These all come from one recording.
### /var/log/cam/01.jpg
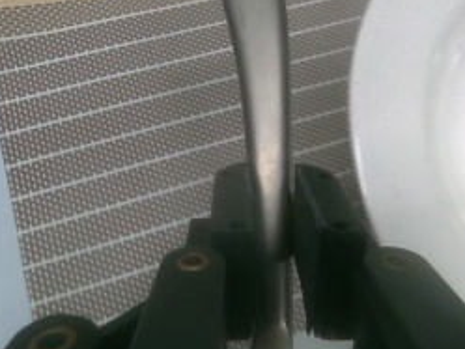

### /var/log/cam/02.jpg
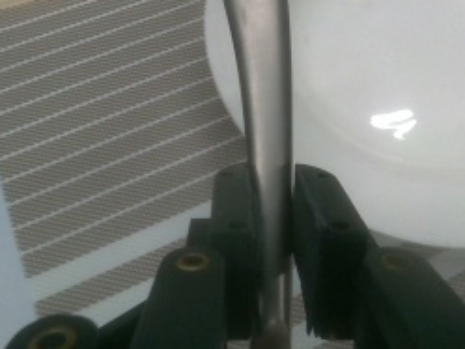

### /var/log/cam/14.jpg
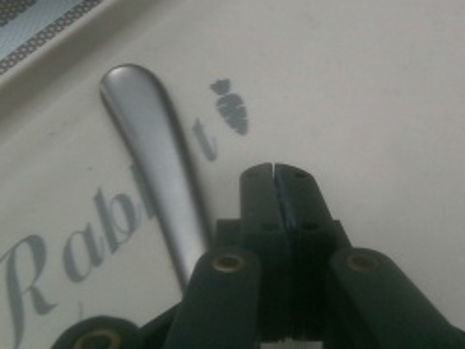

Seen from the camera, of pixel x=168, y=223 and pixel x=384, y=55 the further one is pixel x=384, y=55.
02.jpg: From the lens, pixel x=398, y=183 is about 17.5 cm away.
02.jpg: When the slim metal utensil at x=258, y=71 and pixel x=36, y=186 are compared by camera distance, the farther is pixel x=36, y=186.
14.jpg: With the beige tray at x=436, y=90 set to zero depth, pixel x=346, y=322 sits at -6.6 cm.
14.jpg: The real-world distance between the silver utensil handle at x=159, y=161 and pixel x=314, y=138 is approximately 4.7 cm.
